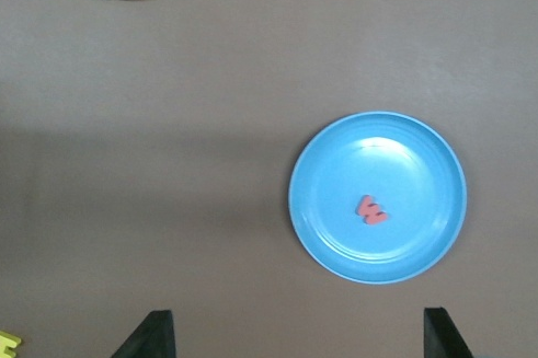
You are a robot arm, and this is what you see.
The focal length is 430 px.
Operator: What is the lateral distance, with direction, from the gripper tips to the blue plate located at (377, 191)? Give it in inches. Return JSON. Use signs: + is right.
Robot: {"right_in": 2.8}
